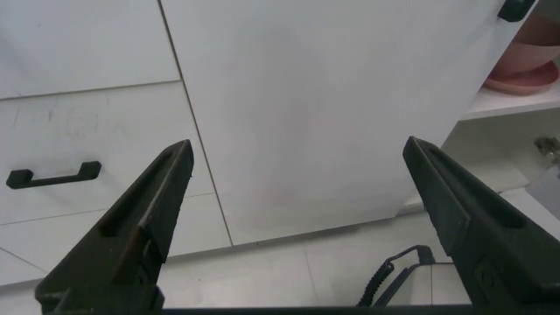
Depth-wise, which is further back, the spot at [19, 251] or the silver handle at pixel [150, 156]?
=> This photo doesn't show any silver handle.
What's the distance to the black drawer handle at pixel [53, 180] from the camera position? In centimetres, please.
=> I'd say 36.0 centimetres.
